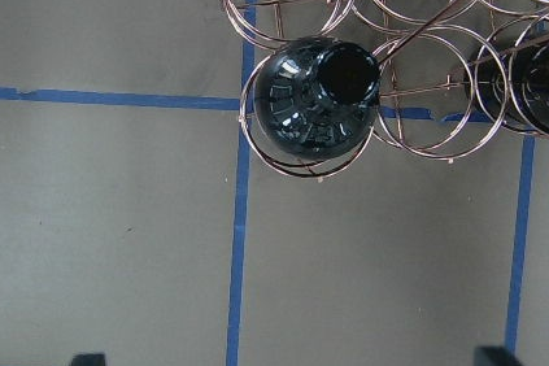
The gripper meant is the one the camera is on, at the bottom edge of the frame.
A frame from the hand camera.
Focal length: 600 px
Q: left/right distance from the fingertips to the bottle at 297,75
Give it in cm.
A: 1.6 centimetres right
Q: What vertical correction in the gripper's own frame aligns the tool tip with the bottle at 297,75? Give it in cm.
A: 7.8 centimetres up
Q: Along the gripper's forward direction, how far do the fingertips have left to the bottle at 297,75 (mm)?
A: about 148 millimetres
